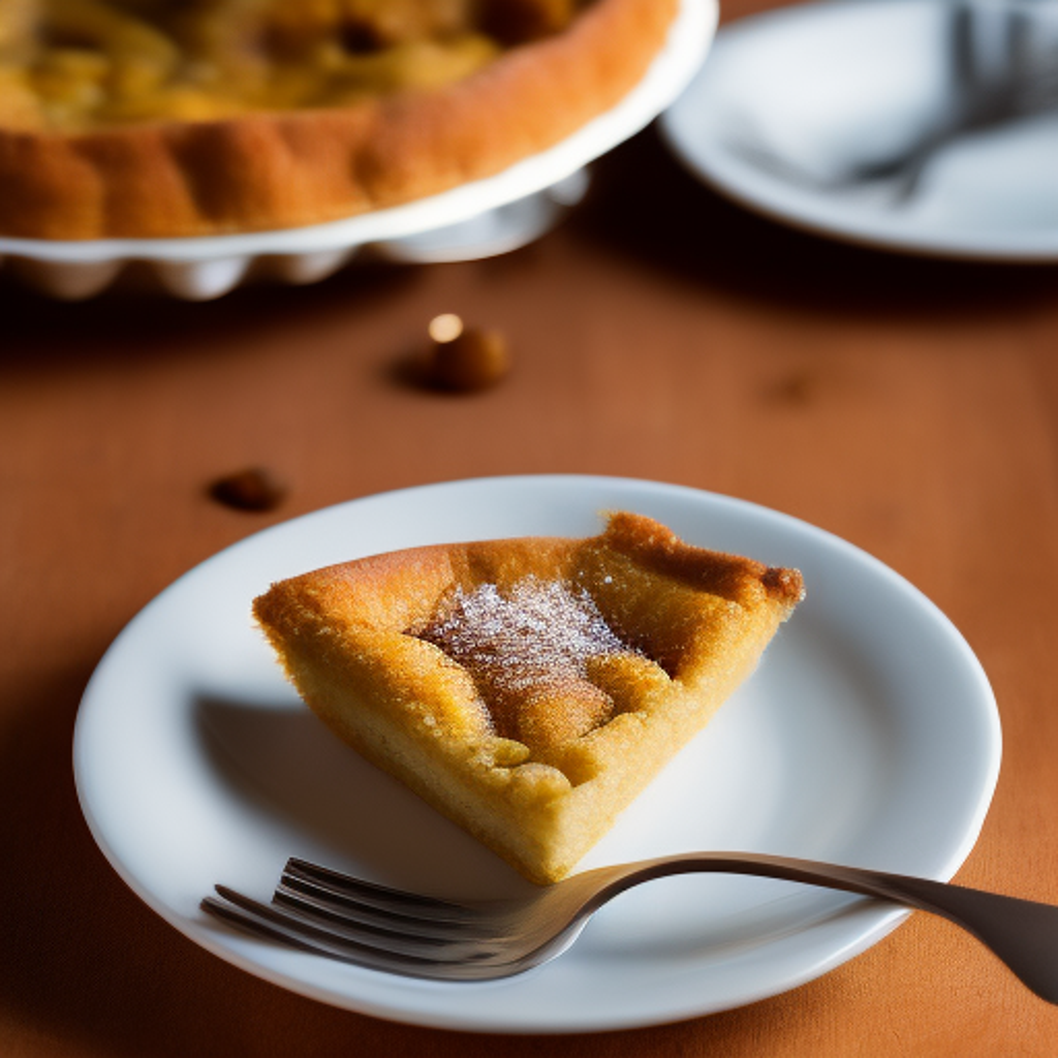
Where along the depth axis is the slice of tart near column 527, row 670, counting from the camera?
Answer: 16.2 in.
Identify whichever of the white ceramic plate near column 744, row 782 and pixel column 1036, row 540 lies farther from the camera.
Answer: Pixel column 1036, row 540.
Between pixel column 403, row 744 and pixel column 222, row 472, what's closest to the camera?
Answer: Pixel column 403, row 744.
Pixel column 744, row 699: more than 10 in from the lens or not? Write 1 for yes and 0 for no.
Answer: 1
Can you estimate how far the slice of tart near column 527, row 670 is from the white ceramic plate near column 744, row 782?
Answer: 1.9 in.
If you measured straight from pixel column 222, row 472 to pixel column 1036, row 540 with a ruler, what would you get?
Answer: 8.0 in.
